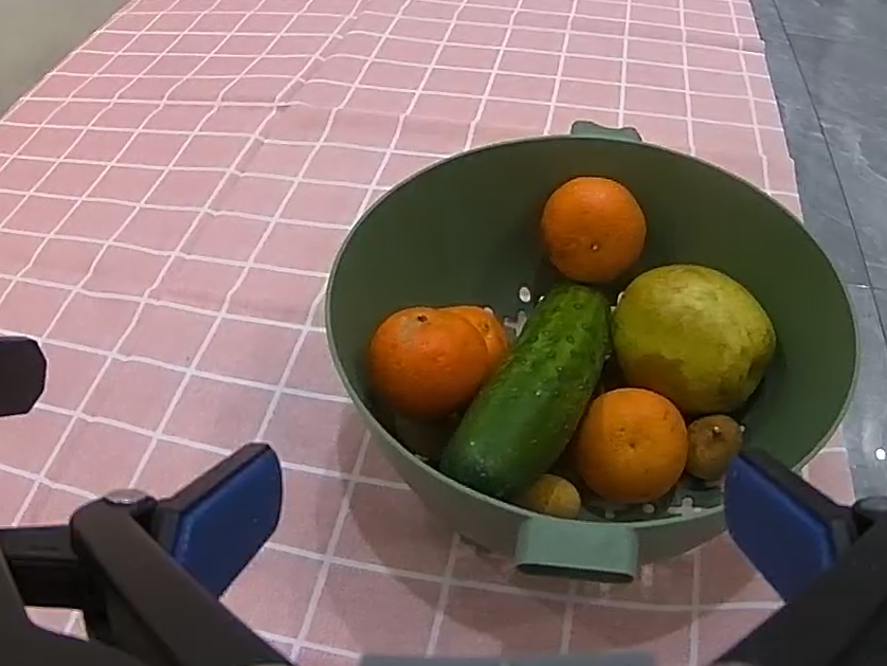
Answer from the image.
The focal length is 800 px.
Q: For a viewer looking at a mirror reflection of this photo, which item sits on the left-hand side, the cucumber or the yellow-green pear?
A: The yellow-green pear.
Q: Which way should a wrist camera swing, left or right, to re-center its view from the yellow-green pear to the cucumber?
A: Left.
